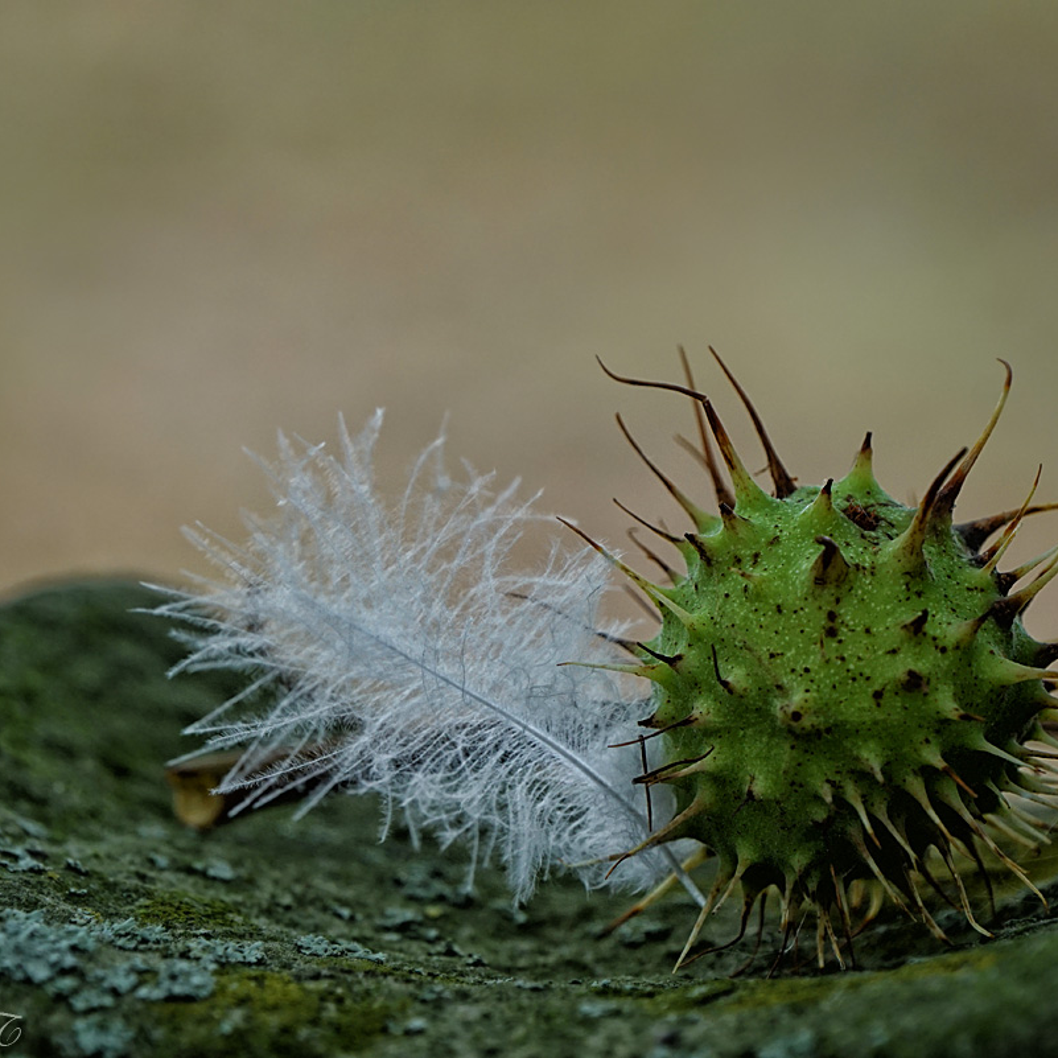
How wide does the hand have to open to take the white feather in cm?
~3.5 cm

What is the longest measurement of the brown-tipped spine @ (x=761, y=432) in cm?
~1.5 cm

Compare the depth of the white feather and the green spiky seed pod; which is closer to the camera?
The green spiky seed pod

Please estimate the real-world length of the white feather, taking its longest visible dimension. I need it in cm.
~5.5 cm

